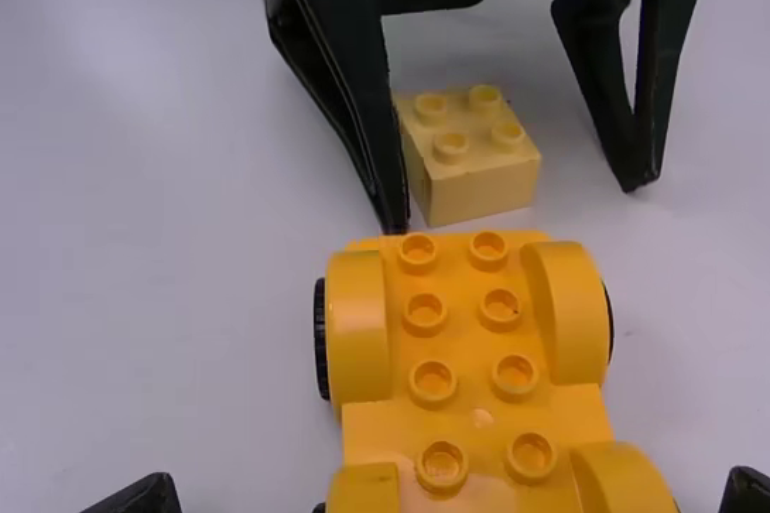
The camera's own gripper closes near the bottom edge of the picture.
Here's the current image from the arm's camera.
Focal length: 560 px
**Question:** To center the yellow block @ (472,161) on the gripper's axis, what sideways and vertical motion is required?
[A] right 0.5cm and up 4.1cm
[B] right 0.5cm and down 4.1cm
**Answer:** A

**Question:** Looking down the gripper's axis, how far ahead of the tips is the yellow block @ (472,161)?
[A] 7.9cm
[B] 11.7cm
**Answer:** A

